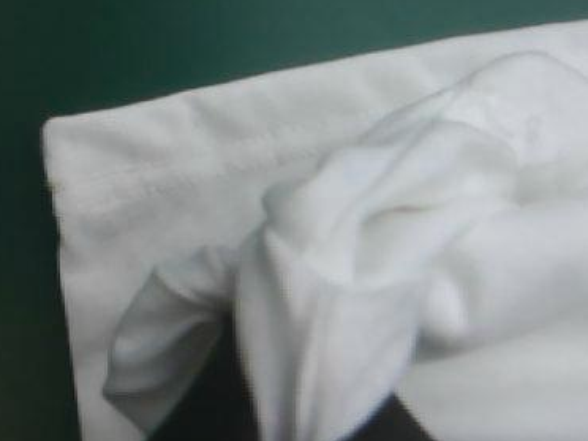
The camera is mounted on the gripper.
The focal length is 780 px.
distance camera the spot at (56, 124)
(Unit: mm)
The spot at (56, 124) sits about 184 millimeters away.
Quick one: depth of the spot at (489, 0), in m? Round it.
The depth is 0.20 meters.
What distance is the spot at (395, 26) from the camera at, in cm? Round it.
Approximately 20 centimeters.
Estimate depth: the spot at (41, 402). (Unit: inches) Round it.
About 8 inches from the camera.
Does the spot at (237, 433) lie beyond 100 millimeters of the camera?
Nope.
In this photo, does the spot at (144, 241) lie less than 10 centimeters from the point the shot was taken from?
Nope.
